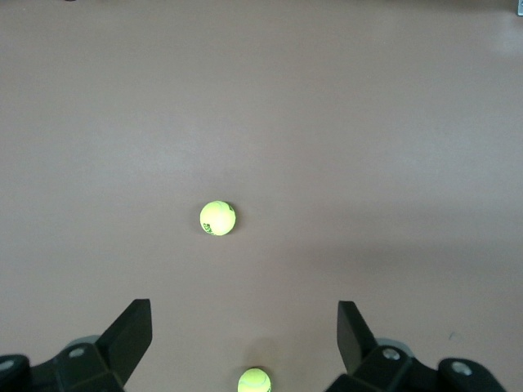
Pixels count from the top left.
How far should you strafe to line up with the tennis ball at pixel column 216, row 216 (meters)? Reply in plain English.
The arm's lateral step to align the jaws with the tennis ball at pixel column 216, row 216 is 0.078 meters to the left.

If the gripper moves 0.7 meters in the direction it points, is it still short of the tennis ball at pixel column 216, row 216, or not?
no

